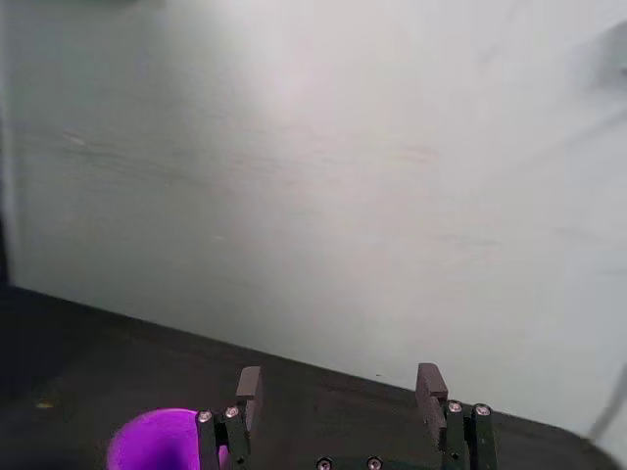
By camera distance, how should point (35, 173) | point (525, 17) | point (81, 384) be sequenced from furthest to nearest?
point (35, 173), point (525, 17), point (81, 384)

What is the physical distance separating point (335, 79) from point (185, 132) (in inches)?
12.14

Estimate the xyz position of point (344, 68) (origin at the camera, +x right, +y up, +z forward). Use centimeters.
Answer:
(5.6, 29.9, 68.4)

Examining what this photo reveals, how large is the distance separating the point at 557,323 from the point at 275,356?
0.569 m

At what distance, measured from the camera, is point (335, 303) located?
78.9 centimetres

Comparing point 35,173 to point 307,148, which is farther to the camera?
point 35,173

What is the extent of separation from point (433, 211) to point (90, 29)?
75.1cm

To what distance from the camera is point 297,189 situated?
2.449ft

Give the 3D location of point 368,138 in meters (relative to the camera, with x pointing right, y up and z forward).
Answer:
(0.102, 0.177, 0.704)

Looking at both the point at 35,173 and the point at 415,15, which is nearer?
the point at 415,15

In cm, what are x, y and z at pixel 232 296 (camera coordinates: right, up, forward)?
(-17.0, -12.9, 82.1)

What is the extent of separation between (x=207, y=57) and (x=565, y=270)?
77.6cm

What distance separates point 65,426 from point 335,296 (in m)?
0.525

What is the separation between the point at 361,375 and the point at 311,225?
341mm

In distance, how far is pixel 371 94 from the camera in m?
0.687

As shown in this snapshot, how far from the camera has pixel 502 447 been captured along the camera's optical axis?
40.3 centimetres

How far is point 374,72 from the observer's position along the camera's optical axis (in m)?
0.678

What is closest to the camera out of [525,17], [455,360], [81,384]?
[81,384]

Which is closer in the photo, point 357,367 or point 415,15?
point 415,15

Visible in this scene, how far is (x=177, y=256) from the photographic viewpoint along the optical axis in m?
0.820

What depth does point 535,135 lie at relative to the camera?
659 millimetres

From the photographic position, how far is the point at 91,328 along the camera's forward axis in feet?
1.553

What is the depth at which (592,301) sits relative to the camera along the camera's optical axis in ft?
2.330
